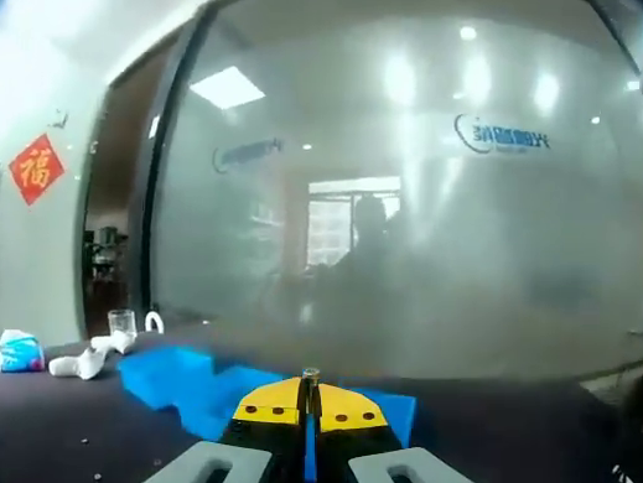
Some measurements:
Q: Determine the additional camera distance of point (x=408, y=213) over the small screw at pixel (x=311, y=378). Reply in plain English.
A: Around 40.1 centimeters, I think.
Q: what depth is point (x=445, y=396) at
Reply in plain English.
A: That's 37.4 centimeters.
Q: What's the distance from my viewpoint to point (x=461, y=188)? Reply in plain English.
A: Its depth is about 47.3 centimeters.
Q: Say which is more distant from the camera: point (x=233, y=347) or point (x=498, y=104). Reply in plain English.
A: It's point (x=233, y=347).
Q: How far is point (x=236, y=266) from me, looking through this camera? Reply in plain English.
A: It's about 64.2 centimeters away.
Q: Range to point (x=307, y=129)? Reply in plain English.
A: 59.7 centimeters, roughly.
